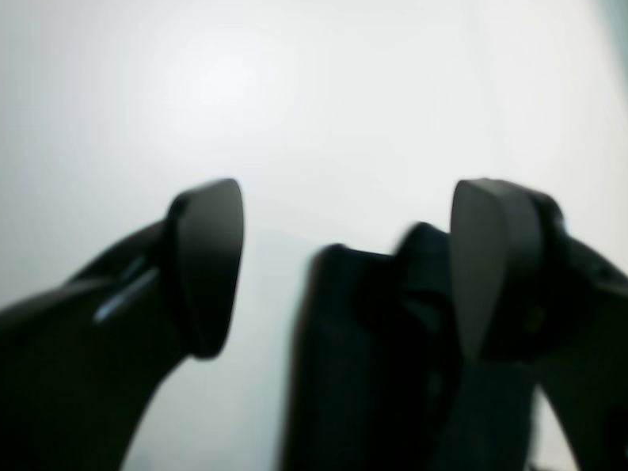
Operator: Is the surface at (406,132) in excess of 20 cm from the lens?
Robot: Yes.
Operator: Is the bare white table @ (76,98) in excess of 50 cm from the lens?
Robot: No.
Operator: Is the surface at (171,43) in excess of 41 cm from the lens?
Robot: No.
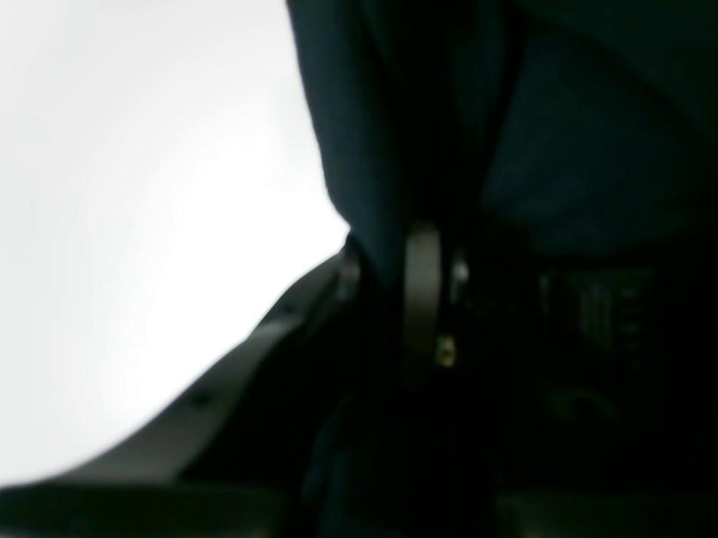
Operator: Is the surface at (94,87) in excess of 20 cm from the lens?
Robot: No.
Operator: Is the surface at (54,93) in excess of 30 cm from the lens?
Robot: No.
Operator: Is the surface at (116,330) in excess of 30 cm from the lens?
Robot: No.
